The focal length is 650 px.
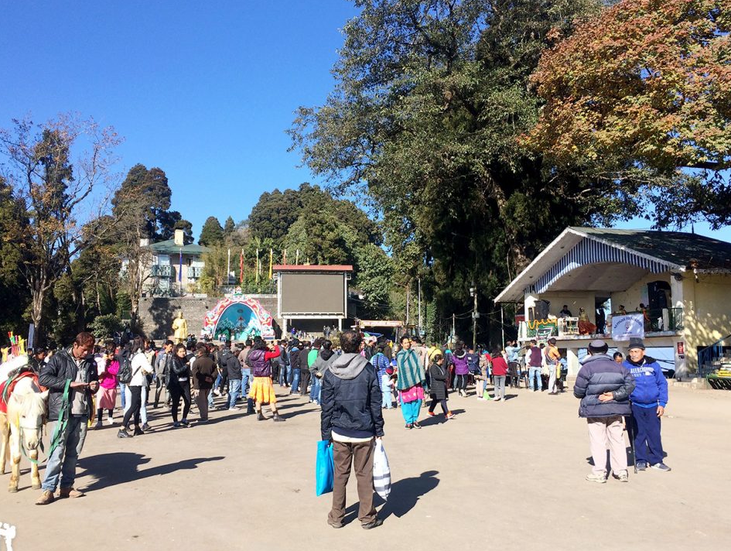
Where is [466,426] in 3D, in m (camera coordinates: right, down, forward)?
(1.90, 2.86, 12.16)

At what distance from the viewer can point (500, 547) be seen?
204 inches

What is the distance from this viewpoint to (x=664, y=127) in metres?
16.3

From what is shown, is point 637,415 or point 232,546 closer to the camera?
point 232,546

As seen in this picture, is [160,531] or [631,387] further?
[631,387]

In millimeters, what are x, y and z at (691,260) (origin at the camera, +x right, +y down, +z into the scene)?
(10853, -499, 21454)

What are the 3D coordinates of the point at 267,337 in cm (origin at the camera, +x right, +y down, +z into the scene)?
(-629, 394, 4124)

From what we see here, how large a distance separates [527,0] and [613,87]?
11309 mm

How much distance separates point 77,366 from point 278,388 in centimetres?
1490

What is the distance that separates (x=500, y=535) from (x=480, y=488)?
1622 mm

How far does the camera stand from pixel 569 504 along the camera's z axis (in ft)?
21.2

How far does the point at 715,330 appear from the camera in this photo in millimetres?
22207

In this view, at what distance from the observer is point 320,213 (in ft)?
211

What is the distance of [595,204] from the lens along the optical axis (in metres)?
30.2

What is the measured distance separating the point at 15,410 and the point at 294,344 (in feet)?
41.7

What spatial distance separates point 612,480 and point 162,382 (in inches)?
435

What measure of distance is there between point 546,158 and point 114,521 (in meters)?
21.0

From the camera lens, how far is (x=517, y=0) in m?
28.3

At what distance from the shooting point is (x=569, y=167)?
2816 centimetres

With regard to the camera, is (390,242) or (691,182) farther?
(390,242)

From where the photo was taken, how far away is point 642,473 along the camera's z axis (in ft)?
25.9

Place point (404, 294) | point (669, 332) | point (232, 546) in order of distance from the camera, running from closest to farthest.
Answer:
point (232, 546), point (669, 332), point (404, 294)

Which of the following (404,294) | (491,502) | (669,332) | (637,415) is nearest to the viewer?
(491,502)
